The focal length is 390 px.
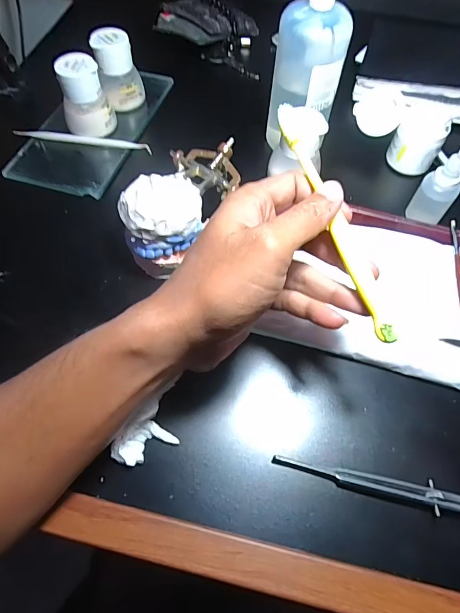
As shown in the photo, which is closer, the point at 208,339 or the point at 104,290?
the point at 208,339

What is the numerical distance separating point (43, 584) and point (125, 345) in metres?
0.885

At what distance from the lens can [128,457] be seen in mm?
248

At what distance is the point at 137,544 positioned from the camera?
22.7cm

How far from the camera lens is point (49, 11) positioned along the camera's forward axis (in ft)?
2.078

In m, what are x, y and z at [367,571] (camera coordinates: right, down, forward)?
(0.080, 0.155, 0.225)

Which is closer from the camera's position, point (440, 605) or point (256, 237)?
point (256, 237)

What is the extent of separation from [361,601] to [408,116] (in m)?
0.393

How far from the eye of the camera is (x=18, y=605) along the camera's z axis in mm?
753

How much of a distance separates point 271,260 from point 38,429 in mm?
143

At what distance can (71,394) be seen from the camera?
19.3cm

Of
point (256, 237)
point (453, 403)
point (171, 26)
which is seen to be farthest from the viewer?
point (171, 26)

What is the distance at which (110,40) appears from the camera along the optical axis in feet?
1.227

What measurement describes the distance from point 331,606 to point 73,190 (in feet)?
1.244

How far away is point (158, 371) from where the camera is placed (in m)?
0.206

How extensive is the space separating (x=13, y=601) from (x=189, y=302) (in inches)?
35.10

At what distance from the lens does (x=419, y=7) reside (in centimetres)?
50.5

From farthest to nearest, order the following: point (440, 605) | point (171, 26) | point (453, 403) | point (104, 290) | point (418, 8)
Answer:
point (418, 8) → point (171, 26) → point (104, 290) → point (453, 403) → point (440, 605)

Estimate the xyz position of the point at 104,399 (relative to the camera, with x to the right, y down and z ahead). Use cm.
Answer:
(-6.4, 4.8, 19.8)

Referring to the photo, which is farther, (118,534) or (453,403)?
(453,403)

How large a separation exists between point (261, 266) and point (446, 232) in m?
0.244

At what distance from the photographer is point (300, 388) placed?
28.1 cm

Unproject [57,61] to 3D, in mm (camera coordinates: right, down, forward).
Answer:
(-156, -222, 350)
